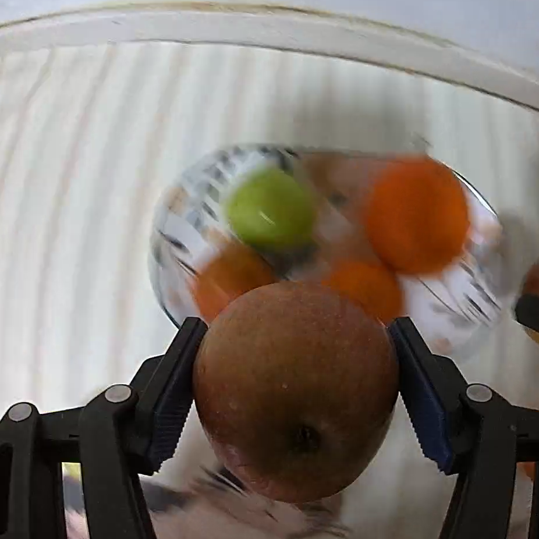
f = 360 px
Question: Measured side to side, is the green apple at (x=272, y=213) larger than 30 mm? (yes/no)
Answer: Yes

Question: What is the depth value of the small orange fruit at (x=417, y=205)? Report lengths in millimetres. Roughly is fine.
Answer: Estimated at 210 mm.

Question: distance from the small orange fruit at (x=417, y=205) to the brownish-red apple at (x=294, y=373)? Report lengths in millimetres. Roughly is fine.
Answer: About 164 mm.

